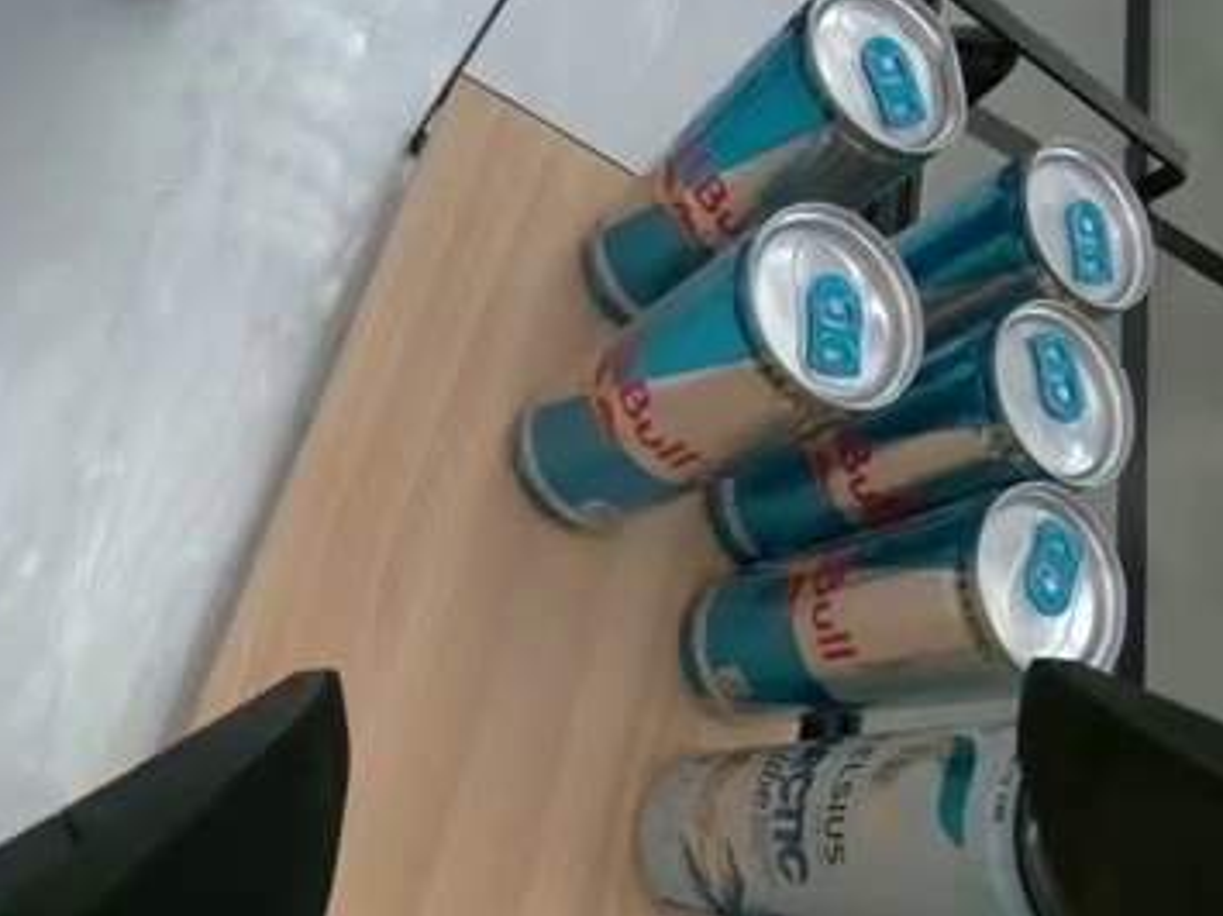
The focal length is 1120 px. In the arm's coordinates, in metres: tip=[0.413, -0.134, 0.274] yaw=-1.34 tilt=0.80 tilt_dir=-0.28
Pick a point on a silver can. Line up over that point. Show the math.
Silver can: pixel (849, 841)
Spot straight below the gripper: (188, 857)
Offset right in the image: about 0.131 m
Offset up in the image: about 0.001 m
Image right, in the arm's axes = (cos(yaw), sin(yaw)) = (cos(-1.34), sin(-1.34)) = (0.229, -0.973)
Image up, in the arm's axes = (-sin(yaw), cos(yaw)) = (0.973, 0.229)
Move = offset right * image right + offset up * image up = 0.131 * (0.229, -0.973) + 0.001 * (0.973, 0.229) = (0.031, -0.127) m
Target = tip + move = (0.413, -0.134) + (0.031, -0.127) = (0.444, -0.261) m
Distance to move = sqrt(0.031^2 + (-0.127)^2) = 0.131 m
Lined up before the move (within 0.02 m)? 0.131 >= 0.02, so no
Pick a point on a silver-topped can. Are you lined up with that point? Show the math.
Silver-topped can: pixel (900, 618)
Spot straight below the gripper: (188, 857)
Offset right in the image: about 0.148 m
Offset up in the image: about 0.059 m
Image right, in the arm's axes = (cos(yaw), sin(yaw)) = (cos(-1.34), sin(-1.34)) = (0.229, -0.973)
Image up, in the arm's axes = (-sin(yaw), cos(yaw)) = (0.973, 0.229)
Move = offset right * image right + offset up * image up = 0.148 * (0.229, -0.973) + 0.059 * (0.973, 0.229) = (0.091, -0.130) m
Target = tip + move = (0.413, -0.134) + (0.091, -0.130) = (0.504, -0.264) m
Distance to move = sqrt(0.091^2 + (-0.130)^2) = 0.159 m
Lined up (within 0.02 m)? 0.159 >= 0.02, so no
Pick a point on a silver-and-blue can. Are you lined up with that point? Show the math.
Silver-and-blue can: pixel (1018, 411)
Spot straight below the gripper: (188, 857)
Offset right in the image: about 0.167 m
Offset up in the image: about 0.110 m
Image right, in the arm's axes = (cos(yaw), sin(yaw)) = (cos(-1.34), sin(-1.34)) = (0.229, -0.973)
Image up, in the arm's axes = (-sin(yaw), cos(yaw)) = (0.973, 0.229)
Move = offset right * image right + offset up * image up = 0.167 * (0.229, -0.973) + 0.110 * (0.973, 0.229) = (0.145, -0.137) m
Target = tip + move = (0.413, -0.134) + (0.145, -0.137) = (0.558, -0.271) m
Distance to move = sqrt(0.145^2 + (-0.137)^2) = 0.199 m
Lined up (within 0.02 m)? 0.199 >= 0.02, so no
